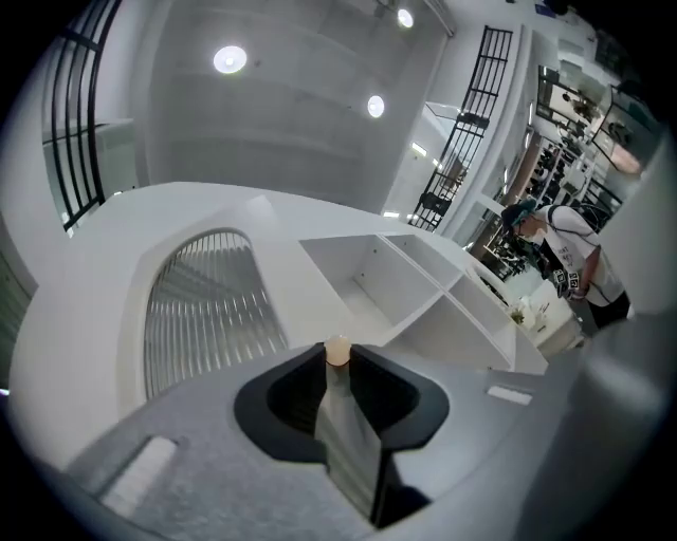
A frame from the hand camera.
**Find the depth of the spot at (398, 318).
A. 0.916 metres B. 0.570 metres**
B. 0.570 metres

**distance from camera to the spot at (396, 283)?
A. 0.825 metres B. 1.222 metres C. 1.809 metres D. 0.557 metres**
D. 0.557 metres

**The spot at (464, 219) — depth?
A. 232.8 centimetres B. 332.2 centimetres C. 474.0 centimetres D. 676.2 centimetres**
B. 332.2 centimetres

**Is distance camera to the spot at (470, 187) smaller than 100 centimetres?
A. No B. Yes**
A. No

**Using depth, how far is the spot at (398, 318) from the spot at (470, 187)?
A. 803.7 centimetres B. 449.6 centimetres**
B. 449.6 centimetres

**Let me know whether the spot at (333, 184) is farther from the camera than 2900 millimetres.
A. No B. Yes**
B. Yes

